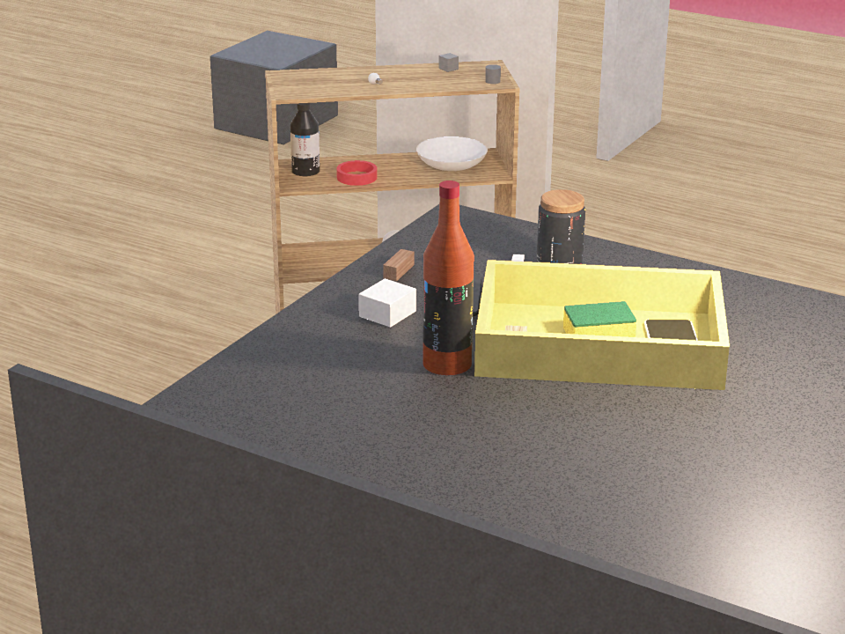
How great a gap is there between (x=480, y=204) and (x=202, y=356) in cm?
84.6

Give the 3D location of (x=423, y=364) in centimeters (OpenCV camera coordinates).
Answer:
(0.2, 7.4, 250.3)

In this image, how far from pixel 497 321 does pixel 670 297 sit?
0.29m

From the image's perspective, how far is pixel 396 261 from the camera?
278.2cm

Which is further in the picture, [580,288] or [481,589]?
[580,288]

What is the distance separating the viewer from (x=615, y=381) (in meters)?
2.46

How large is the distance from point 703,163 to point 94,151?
210.7 cm

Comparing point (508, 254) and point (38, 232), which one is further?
point (38, 232)

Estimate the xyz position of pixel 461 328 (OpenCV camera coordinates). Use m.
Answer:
(0.059, 0.018, 2.449)

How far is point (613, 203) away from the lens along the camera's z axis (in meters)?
5.22

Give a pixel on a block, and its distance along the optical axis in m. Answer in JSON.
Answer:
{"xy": [398, 265], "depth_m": 2.766}

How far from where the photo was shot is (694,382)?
2441 millimetres

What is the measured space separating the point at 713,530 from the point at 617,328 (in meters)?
0.52

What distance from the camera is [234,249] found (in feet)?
16.07

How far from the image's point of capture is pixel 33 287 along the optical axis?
466.5 centimetres

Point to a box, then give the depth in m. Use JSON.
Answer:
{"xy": [387, 302], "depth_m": 2.604}

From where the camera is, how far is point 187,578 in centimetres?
211.9

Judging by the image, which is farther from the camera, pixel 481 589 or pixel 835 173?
pixel 835 173

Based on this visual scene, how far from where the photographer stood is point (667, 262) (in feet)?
9.31
